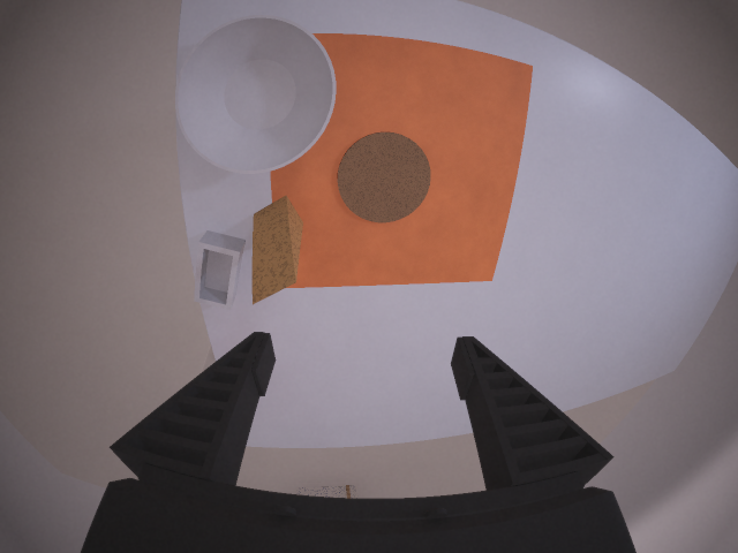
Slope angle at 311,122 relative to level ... 48 degrees
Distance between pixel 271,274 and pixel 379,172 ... 6 in
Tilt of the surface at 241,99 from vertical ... 90 degrees
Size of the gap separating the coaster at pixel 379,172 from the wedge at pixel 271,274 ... 2 in
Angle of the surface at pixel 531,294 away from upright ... 90 degrees
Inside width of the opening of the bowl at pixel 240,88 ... 5 in
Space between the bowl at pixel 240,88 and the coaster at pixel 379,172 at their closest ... 2 in
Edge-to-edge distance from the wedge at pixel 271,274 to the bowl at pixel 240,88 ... 2 in
